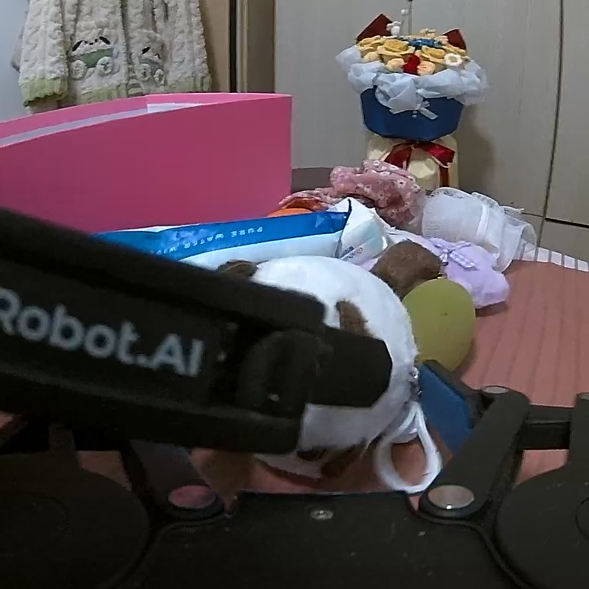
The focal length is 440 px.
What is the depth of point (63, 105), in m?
0.901
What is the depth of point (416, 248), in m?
0.223
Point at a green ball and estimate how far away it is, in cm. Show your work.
Position in the image: (439, 308)
Opposite edges: (431, 280), (458, 367)
Size in the image = √((458 − 431)² + (367 − 280)²) = 91 px
Physical size ≈ 4.2 cm
Depth = focal length × physical size ÷ size in the image = 440 × 4.2 ÷ 91 = 20.3 cm
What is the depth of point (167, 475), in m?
0.062
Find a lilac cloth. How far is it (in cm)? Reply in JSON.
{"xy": [466, 263], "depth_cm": 24.5}
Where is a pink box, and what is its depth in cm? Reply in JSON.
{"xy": [201, 157], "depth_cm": 28.6}
